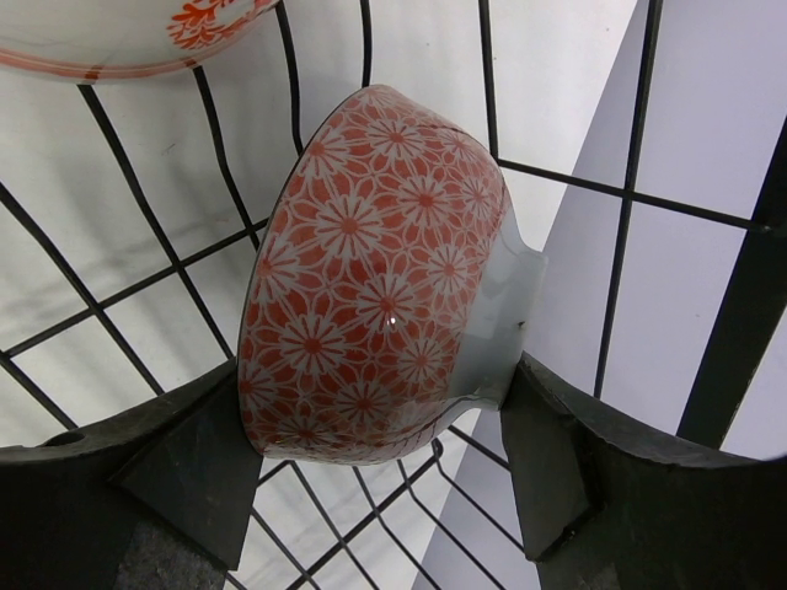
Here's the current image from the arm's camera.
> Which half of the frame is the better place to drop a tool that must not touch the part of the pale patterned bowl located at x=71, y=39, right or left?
right
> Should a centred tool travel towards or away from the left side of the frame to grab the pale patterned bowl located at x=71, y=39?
towards
